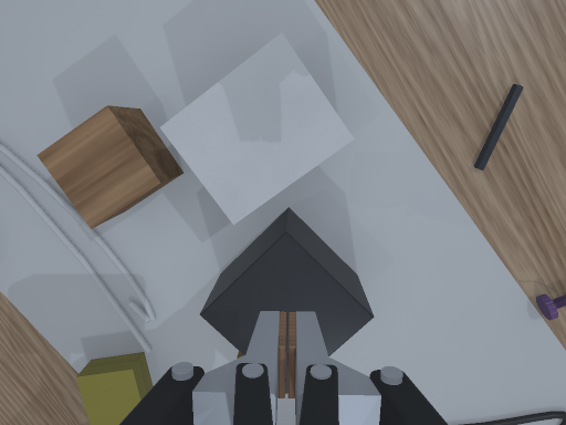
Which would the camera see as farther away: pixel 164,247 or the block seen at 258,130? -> pixel 164,247
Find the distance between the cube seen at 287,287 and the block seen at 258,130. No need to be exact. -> 71 millimetres
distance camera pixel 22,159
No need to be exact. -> 243 millimetres
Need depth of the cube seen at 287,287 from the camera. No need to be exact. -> 192 millimetres
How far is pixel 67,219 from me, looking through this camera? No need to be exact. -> 249 millimetres
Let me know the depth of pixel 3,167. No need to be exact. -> 242 millimetres
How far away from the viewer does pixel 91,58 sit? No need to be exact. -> 230 millimetres
